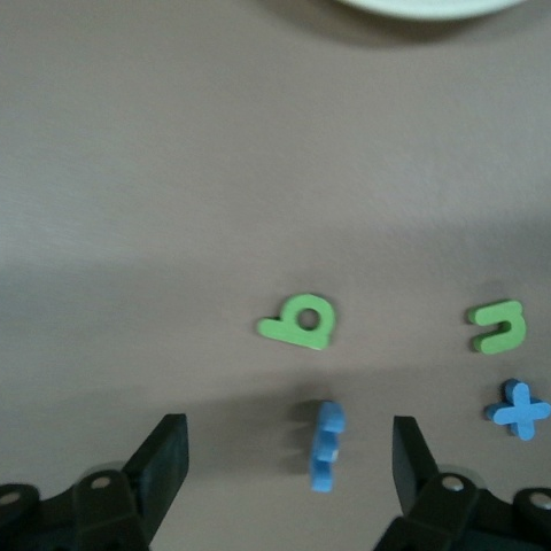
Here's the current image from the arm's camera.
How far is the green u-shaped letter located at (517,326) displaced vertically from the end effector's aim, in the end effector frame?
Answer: Viewed through the wrist-mounted camera, the green u-shaped letter located at (517,326) is displaced vertically from the gripper's boresight by 0.036 metres up.
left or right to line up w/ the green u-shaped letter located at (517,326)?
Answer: Relative to my fingers, the green u-shaped letter located at (517,326) is on my right.
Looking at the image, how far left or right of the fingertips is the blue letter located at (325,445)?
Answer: The horizontal offset in the image from the tool tip to the blue letter located at (325,445) is 0.014 metres to the right.
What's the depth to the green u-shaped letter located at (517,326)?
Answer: The distance between the lens and the green u-shaped letter located at (517,326) is 0.211 metres.
